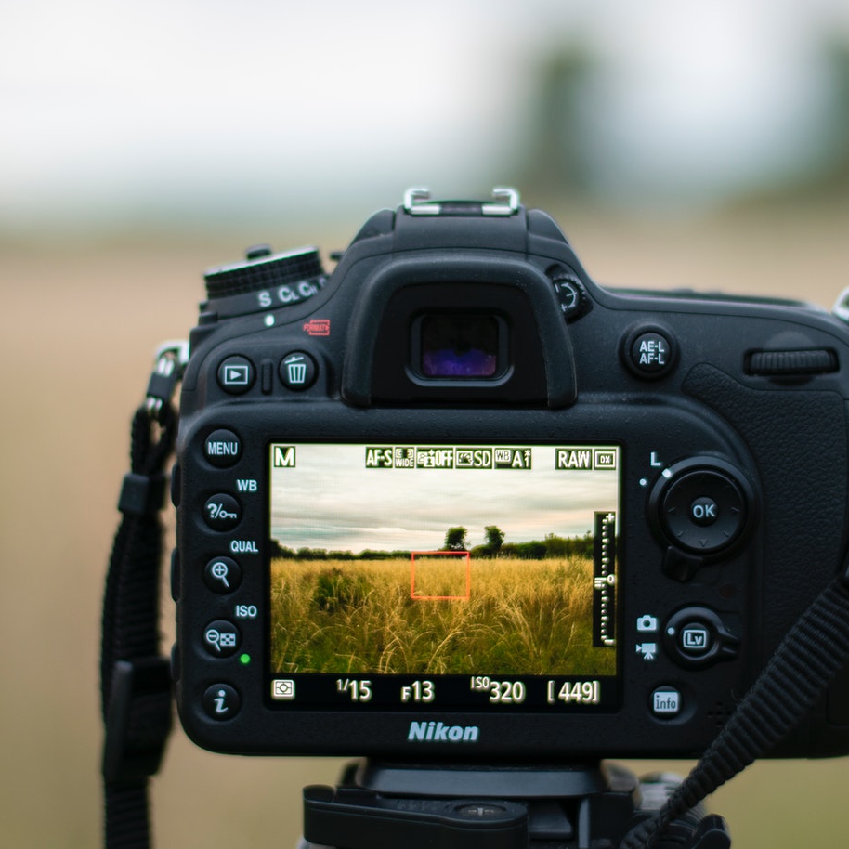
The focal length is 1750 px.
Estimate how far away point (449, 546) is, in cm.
33.4
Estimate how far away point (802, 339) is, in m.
0.342
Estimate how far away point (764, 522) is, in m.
0.342
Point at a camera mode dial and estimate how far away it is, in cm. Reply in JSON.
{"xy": [264, 280], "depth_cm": 34.7}
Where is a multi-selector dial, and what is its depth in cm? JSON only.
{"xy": [701, 506], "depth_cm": 33.5}
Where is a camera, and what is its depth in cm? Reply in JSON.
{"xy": [503, 499], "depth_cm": 33.3}
